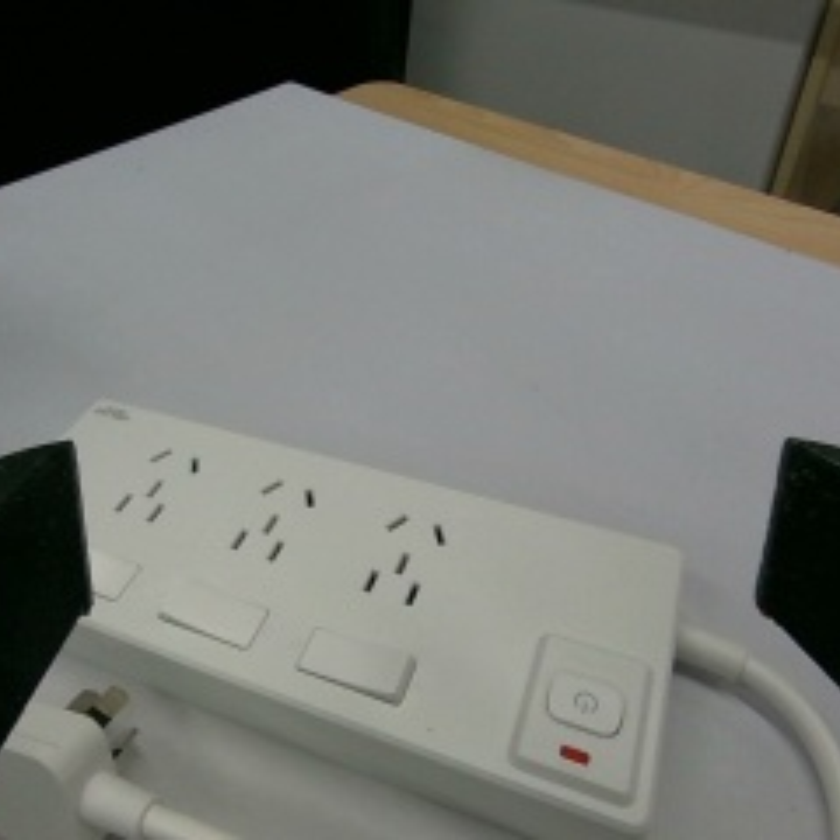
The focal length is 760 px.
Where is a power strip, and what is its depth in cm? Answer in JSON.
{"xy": [425, 628], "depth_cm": 20.8}
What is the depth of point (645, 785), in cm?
17.3
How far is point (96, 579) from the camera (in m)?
0.225
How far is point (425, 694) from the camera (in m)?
0.193
